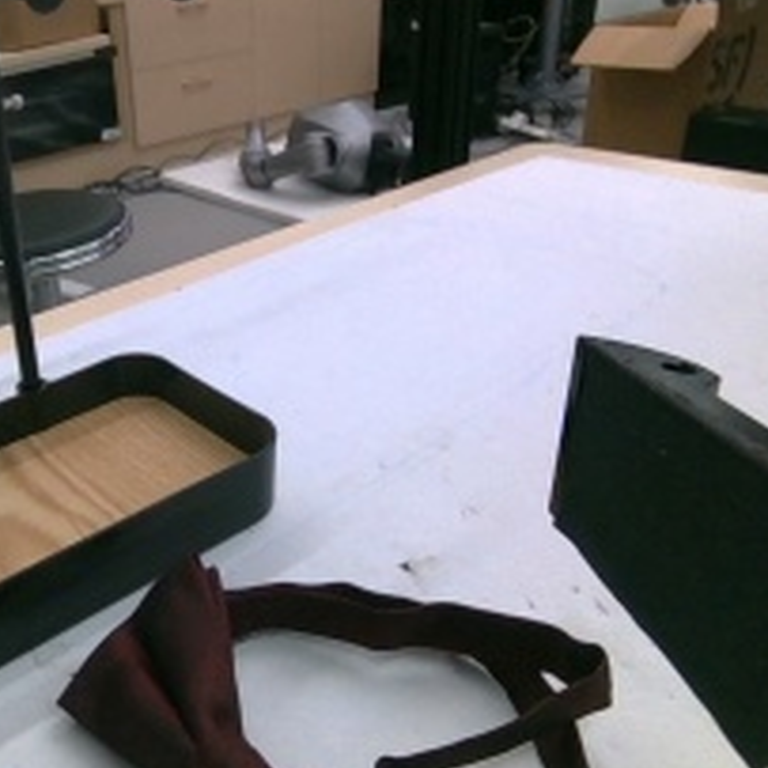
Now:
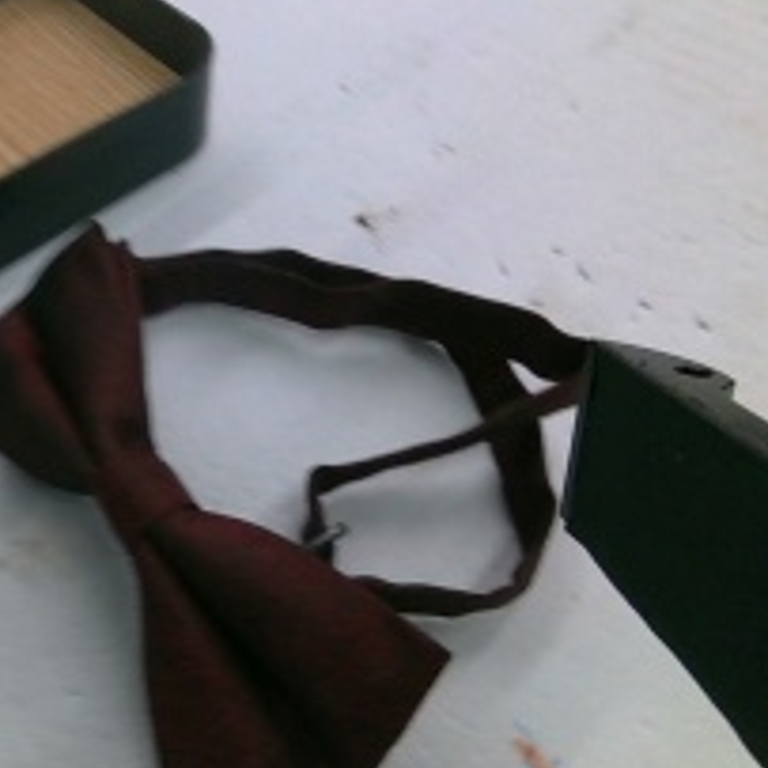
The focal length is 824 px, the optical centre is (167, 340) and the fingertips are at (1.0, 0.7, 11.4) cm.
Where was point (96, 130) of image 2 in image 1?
[184, 491]
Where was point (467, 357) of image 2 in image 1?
[503, 671]
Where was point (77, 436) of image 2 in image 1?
[179, 721]
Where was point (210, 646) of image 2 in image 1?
out of view
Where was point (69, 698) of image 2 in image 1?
out of view
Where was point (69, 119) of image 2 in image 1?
[163, 487]
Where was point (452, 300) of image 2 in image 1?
[482, 619]
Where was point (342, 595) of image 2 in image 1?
out of view
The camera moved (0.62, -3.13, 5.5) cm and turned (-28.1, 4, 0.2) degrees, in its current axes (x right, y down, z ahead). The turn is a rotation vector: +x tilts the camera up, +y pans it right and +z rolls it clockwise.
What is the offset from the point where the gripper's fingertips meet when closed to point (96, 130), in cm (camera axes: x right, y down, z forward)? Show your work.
Match in image 1: (184, 491)
Lens distortion: small
Without the rotation = (184, 491) rotated by (28.1, -4, -0.2) degrees = (125, 77)
Shift in y = 77 - 130 = -53 px
Pixels from centre = 77 - 340 = -263 px
Depth = (focal length · move down - pixels from centre · move ahead) / shift = (824 · (-3.13) - (-263) · 5.5) / (-53) = (-2579.12 - (-1446.5)) / (-53) = -1132.62 / (-53) = 21.4 cm
Right of the camera = (x - centre x) · depth / focal length = (96 - 167) · 21.4 / 824 = -1.8 cm
Down from the camera = (y - centre y) · depth / focal length = (130 - 340) · 21.4 / 824 = -5.5 cm
From the fingertips = (right, down, depth) - fingertips = (-1.8, -5.5, 21.4) - (1.0, 0.7, 11.4) = (-2.8, -6.2, 10.0) cm
Would the fingertips close on that exact spot? no
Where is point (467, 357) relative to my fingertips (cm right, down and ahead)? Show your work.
Match in image 1: (503, 671)
Lens distortion: small
Without the rotation = (503, 671) rotated by (28.1, -4, -0.2) degrees = (418, 247)
Shift in y = 247 - 357 = -110 px
Pixels from centre = 247 - 340 = -93 px
Depth = (focal length · move down - pixels from centre · move ahead) / shift = (824 · (-3.13) - (-93) · 5.5) / (-110) = (-2579.12 - (-511.5)) / (-110) = -2067.62 / (-110) = 18.8 cm
Right of the camera = (x - centre x) · depth / focal length = (467 - 167) · 18.8 / 824 = 6.8 cm
Down from the camera = (y - centre y) · depth / focal length = (357 - 340) · 18.8 / 824 = 0.4 cm
From the fingertips = (right, down, depth) - fingertips = (6.8, 0.4, 18.8) - (1.0, 0.7, 11.4) = (5.8, -0.3, 7.4) cm
Would the fingertips close on that exact spot? no
